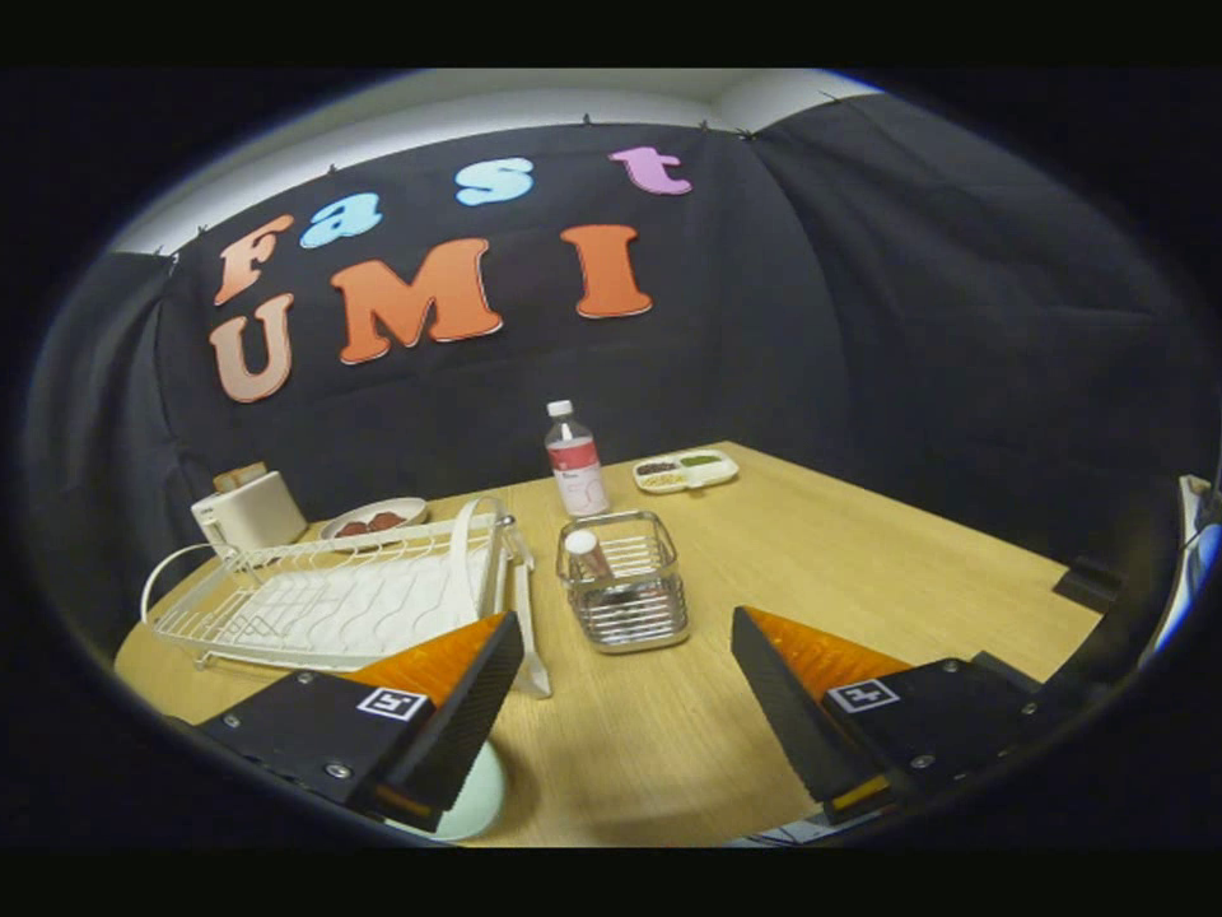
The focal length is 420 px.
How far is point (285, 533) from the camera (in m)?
0.606
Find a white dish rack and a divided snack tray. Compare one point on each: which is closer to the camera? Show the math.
White dish rack: at (332, 599), depth ≈ 38.5 cm
Divided snack tray: at (685, 471), depth ≈ 62.6 cm
Comparison: 38.5 < 62.6
Answer: white dish rack
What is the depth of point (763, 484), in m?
0.562
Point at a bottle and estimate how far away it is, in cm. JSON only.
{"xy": [575, 461], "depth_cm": 51.4}
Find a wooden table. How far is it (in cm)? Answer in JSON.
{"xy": [867, 573], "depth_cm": 29.6}
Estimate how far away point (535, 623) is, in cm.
33.4
